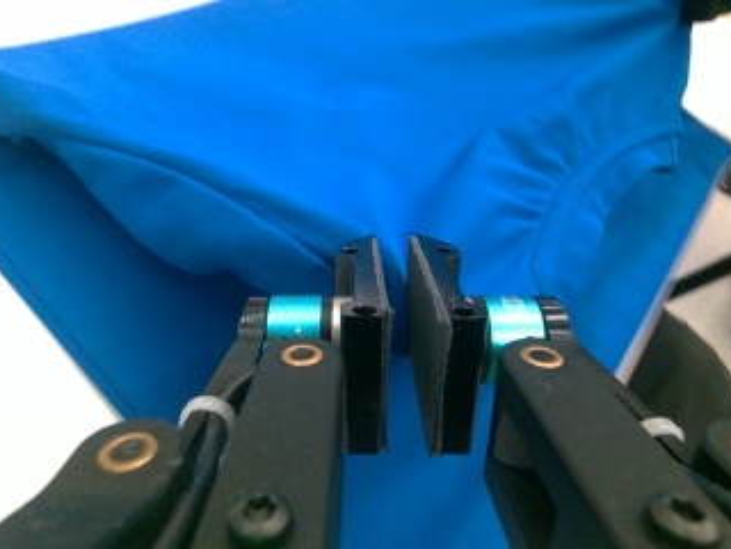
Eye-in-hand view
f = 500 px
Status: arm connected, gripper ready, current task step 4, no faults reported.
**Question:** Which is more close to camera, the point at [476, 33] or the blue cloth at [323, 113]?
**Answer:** The blue cloth at [323, 113] is the nearer one.

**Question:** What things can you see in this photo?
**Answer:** A black two-jaw gripper, blue fabric, a white surface

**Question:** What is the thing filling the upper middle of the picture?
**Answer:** It is a piece of bright blue fabric with folds and a gathered edge.

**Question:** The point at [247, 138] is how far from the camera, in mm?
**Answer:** Somewhere near 171 mm.

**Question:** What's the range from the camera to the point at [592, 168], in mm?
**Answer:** About 212 mm from the camera.

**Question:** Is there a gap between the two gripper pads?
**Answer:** Yes, the two pads are held apart with a gap between them.

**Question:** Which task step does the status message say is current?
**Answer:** Step 4

